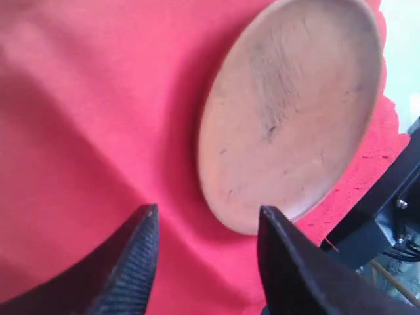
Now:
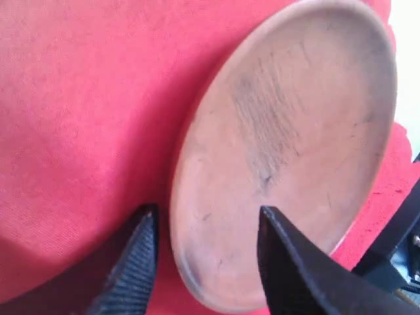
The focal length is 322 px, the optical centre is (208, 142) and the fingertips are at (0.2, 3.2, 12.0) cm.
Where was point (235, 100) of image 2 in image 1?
[250, 60]
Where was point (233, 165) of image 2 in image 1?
[245, 110]
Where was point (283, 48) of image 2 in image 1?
[289, 22]
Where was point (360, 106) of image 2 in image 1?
[352, 76]
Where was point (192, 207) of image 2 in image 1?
[213, 141]
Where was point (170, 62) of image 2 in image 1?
[204, 27]
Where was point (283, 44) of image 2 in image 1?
[289, 19]
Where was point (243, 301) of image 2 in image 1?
[246, 224]
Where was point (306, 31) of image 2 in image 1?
[307, 10]
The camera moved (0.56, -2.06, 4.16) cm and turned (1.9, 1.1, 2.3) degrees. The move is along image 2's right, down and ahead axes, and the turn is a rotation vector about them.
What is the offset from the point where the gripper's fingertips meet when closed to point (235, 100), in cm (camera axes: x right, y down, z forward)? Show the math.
Match in image 1: (250, 60)
Lens distortion: small
With the camera's turn undone = (250, 60) rotated by (-1.9, -1.1, -2.3) degrees = (240, 70)
Shift in y = 70 − 100 = -30 px
Pixels from centre = 70 − 142 = -72 px
Depth = (focal length × move down − pixels from centre × move ahead) ÷ shift = (322 × (-2.06) − (-72) × 4.16) ÷ (-30) = (-663.32 − (-299.52)) ÷ (-30) = -363.8 ÷ (-30) = 12.1 cm
Right of the camera = (x − centre x) × depth ÷ focal length = (235 − 208) × 12.1 ÷ 322 = 1.0 cm
Down from the camera = (y − centre y) × depth ÷ focal length = (100 − 142) × 12.1 ÷ 322 = -1.6 cm
Offset = (right, down, depth) − fingertips = (1.0, -1.6, 12.1) − (0.2, 3.2, 12.0) = (0.8, -4.8, 0.1) cm
Between the fingers? no
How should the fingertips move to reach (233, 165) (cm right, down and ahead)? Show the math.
Match in image 1: (245, 110)
Lens distortion: small
With the camera's turn undone = (245, 110) rotated by (-1.9, -1.1, -2.3) degrees = (238, 119)
Shift in y = 119 − 165 = -46 px
Pixels from centre = 119 − 142 = -23 px
Depth = (focal length × move down − pixels from centre × move ahead) ÷ shift = (322 × (-2.06) − (-23) × 4.16) ÷ (-46) = (-663.32 − (-95.68)) ÷ (-46) = -567.64 ÷ (-46) = 12.3 cm
Right of the camera = (x − centre x) × depth ÷ focal length = (233 − 208) × 12.3 ÷ 322 = 1.0 cm
Down from the camera = (y − centre y) × depth ÷ focal length = (165 − 142) × 12.3 ÷ 322 = 0.9 cm
Offset = (right, down, depth) − fingertips = (1.0, 0.9, 12.3) − (0.2, 3.2, 12.0) = (0.8, -2.3, 0.3) cm
Between the fingers? no
